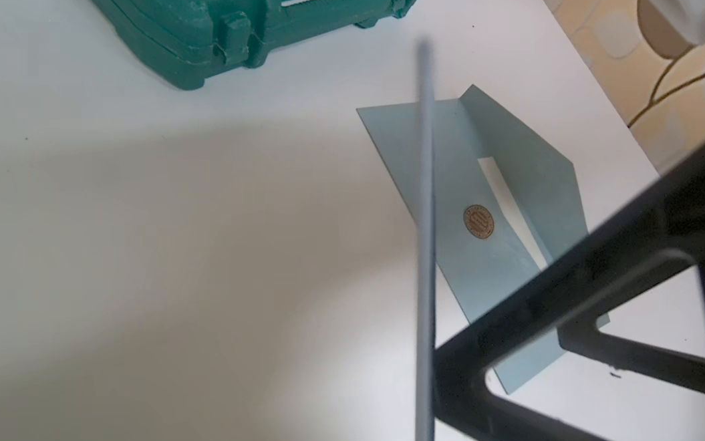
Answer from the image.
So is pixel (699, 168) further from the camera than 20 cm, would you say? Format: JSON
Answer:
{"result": false}
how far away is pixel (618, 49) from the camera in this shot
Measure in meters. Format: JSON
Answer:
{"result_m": 0.59}
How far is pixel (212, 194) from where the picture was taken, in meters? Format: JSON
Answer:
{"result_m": 0.26}
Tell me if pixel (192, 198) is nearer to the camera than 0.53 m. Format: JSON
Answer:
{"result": true}
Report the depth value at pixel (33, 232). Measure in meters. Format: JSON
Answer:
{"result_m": 0.22}
